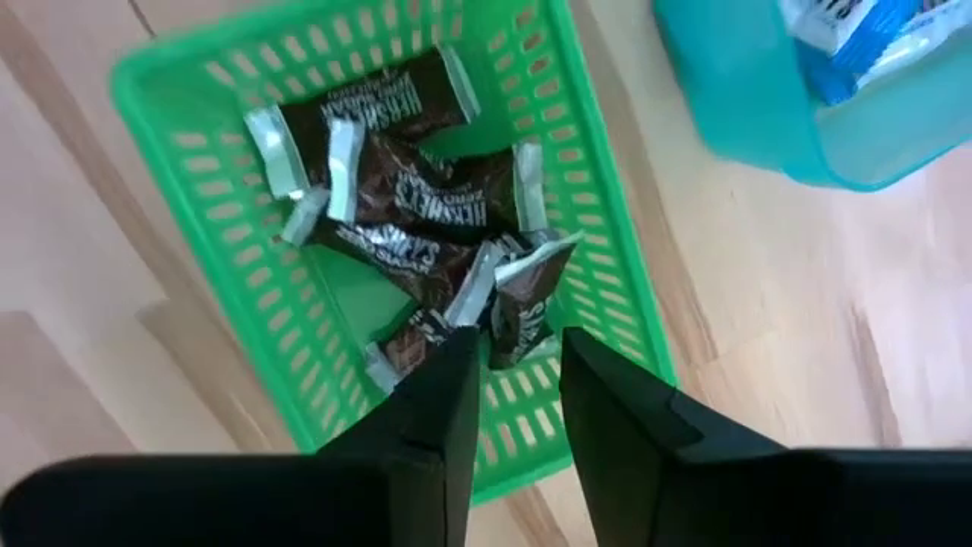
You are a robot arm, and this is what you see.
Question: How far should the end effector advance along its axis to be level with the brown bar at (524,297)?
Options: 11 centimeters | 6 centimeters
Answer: 6 centimeters

